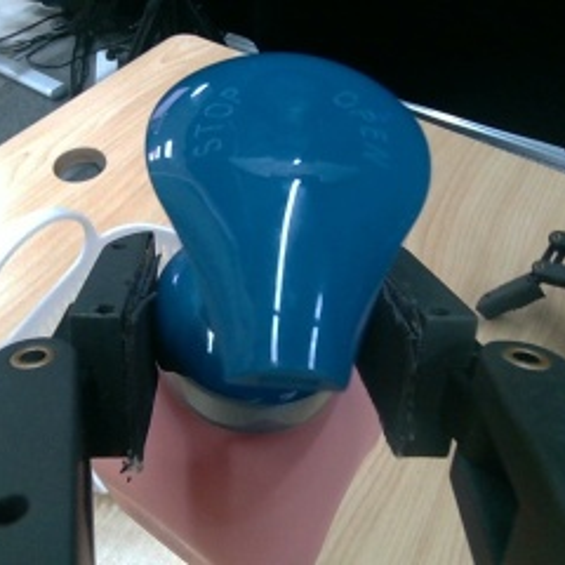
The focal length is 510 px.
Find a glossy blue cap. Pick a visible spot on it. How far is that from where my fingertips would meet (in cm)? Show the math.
Where the fingertips would meet: at (264, 291), depth ~ 11.2 cm
Glossy blue cap: at (290, 161), depth ~ 7.4 cm
Ahead = object depth - fingertip depth = 7.4 - 11.2 = -3.8 cm
Right of the fingertips ~ 0.0 cm
Down from the fingertips ~ -1.9 cm
Distance = sqrt(ahead**2 + right**2 + down**2) = sqrt((-3.8)**2 + 0.0**2 + (-1.9)**2) = 4.2 cm
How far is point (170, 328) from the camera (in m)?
0.096
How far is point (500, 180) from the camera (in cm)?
45.2
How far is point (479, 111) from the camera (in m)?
1.321
